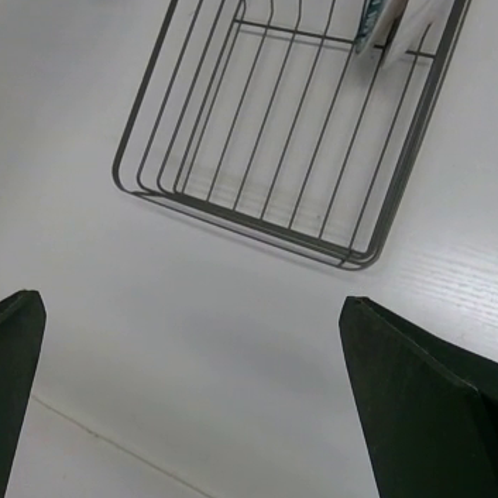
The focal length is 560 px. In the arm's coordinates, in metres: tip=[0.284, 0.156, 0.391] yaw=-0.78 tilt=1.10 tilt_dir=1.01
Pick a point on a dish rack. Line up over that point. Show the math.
Dish rack: pixel (267, 133)
Spot straight below the gripper: (366, 328)
Gap right in the image ≈ -0.084 m
Gap up in the image ≈ 0.198 m
Image right, in the arm's axes = (cos(yaw), sin(yaw)) = (cos(-0.78), sin(-0.78)) = (0.711, -0.703)
Image up, in the arm's axes = (-sin(yaw), cos(yaw)) = (0.703, 0.711)
Move = gap right × image right + gap up × image up = -0.084 × (0.711, -0.703) + 0.198 × (0.703, 0.711) = (0.079, 0.200) m
New position = tip + move = (0.284, 0.156) + (0.079, 0.200) = (0.363, 0.356) m
Length of the move = √(0.079² + 0.200²) = 0.215 m
Lined up before the move (within 0.02 m)? 0.215 ≥ 0.02, so no
